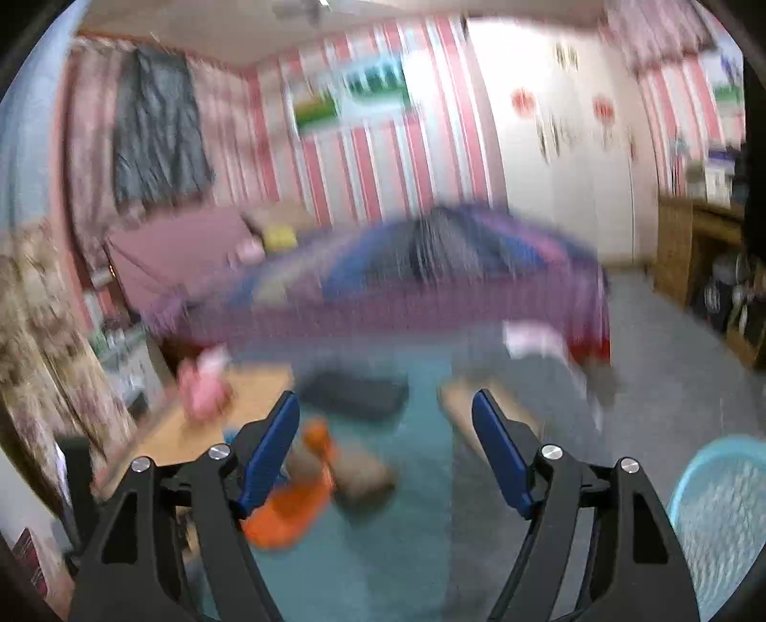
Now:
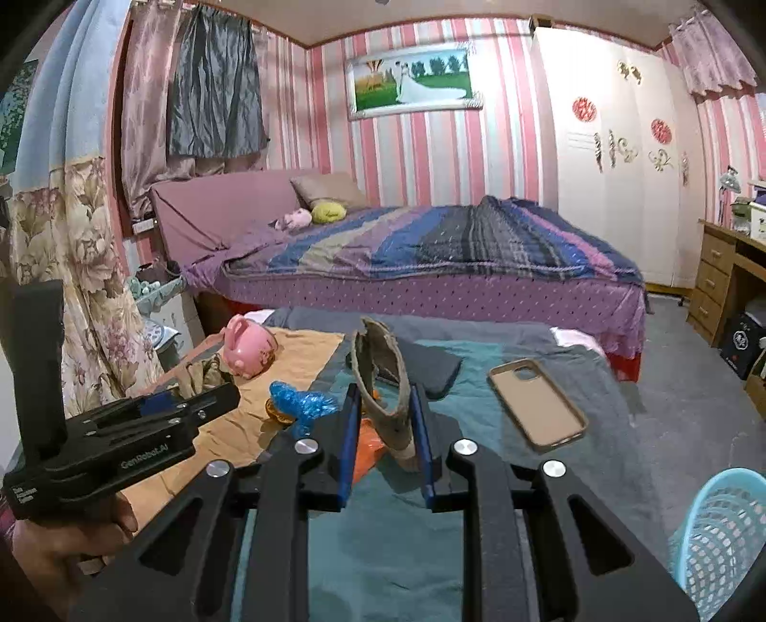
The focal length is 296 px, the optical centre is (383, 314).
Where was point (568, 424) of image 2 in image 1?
hidden
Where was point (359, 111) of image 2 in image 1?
[300, 133]
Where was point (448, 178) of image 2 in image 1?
[395, 189]
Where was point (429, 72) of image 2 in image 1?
[365, 84]
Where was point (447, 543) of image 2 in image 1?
[406, 571]
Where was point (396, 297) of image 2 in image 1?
[351, 320]
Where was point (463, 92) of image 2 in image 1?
[401, 100]
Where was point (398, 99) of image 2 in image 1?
[337, 116]
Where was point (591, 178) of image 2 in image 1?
[537, 167]
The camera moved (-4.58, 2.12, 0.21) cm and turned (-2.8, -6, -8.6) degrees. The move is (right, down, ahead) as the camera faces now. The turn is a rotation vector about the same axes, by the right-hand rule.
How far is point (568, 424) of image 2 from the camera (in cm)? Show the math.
In image 1: hidden, so can't triangulate
Estimated depth ≈ 26.5 cm
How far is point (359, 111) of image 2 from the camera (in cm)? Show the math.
In image 1: (300, 133)
Lens distortion: too large to triangulate
Estimated depth ≈ 248.8 cm
